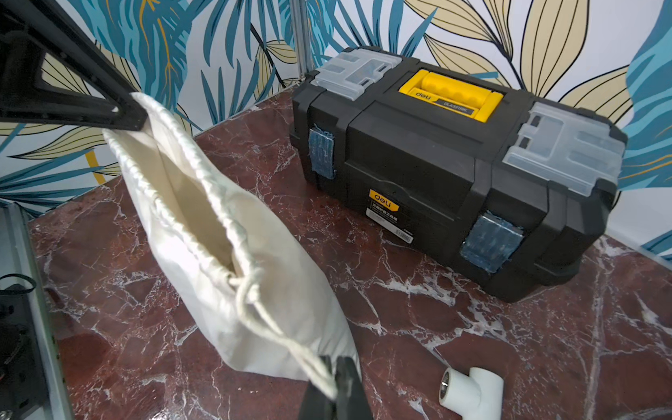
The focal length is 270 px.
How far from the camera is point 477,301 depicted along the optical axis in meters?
0.390

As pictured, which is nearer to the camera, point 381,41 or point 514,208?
point 514,208

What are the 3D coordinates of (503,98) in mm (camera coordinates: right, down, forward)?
(218, -135, 362)

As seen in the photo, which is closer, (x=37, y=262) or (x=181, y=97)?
(x=37, y=262)

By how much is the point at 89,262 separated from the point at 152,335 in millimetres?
186

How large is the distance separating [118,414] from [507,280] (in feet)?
1.633

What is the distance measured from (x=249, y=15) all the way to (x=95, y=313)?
2.132ft

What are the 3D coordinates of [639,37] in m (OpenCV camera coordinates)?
(0.380, -0.200, 0.349)

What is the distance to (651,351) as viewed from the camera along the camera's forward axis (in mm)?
346

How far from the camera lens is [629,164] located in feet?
1.364

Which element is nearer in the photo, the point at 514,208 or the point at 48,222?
the point at 514,208

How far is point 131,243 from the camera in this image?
1.522 feet

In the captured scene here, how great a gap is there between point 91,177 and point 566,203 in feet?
2.725

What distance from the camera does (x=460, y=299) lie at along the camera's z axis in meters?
0.392

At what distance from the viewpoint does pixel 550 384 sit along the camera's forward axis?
328mm

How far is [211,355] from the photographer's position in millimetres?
355

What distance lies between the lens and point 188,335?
371 millimetres
